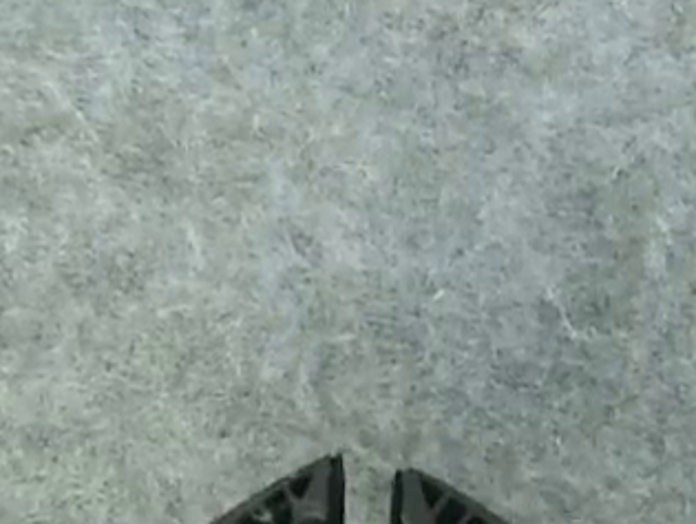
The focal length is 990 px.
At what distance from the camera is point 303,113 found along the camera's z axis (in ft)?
0.776

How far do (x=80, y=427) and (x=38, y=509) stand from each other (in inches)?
0.69

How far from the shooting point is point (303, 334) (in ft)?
0.710

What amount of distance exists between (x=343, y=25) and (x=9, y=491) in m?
0.130

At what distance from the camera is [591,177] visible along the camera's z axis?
0.236 meters

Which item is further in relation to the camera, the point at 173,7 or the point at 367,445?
the point at 173,7

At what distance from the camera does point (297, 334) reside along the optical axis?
0.709ft

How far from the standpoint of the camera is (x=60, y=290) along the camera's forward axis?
217mm

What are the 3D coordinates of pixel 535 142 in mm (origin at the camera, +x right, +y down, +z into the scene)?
(45, -29, 238)

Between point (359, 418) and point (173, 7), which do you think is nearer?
point (359, 418)

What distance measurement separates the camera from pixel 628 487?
8.18 inches

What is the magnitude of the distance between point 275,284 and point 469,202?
4.9 centimetres

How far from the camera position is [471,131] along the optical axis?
0.238 metres

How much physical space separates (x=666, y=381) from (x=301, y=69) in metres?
0.112

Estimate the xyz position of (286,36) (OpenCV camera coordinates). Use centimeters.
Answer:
(-1.4, -5.3, 24.4)

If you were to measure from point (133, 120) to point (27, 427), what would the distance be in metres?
0.072

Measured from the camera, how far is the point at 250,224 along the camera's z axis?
22.5 cm

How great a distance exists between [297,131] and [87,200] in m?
0.049

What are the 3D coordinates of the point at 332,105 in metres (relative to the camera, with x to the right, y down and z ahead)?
(-0.003, -0.037, 0.238)

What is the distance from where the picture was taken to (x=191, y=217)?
225mm
